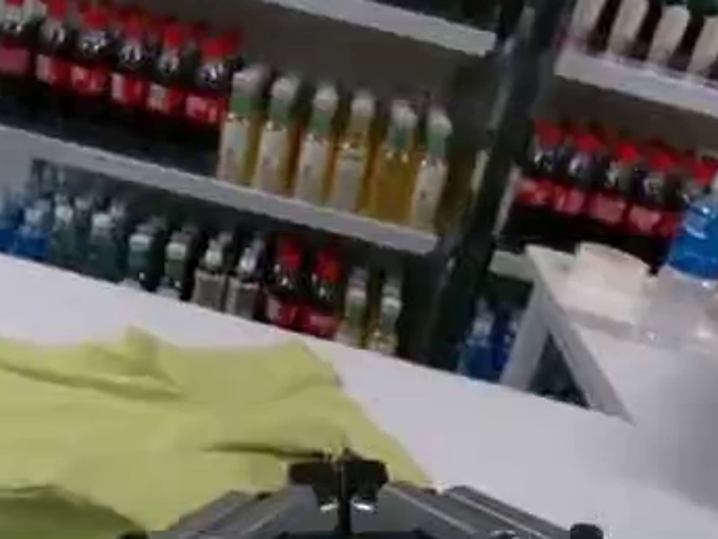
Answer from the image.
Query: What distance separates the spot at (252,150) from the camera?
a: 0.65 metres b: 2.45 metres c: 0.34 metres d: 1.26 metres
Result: d
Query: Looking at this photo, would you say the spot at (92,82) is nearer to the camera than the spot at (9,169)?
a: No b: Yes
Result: b
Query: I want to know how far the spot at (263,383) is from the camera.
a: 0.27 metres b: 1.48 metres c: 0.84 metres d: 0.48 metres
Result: d
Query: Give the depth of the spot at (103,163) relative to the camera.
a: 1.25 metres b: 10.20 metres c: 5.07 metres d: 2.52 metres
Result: a
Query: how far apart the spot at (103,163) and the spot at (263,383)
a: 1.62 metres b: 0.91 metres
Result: b
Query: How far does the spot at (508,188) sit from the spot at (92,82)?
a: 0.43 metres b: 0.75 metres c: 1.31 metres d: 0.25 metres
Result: b
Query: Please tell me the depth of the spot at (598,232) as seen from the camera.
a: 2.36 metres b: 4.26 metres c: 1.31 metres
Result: c
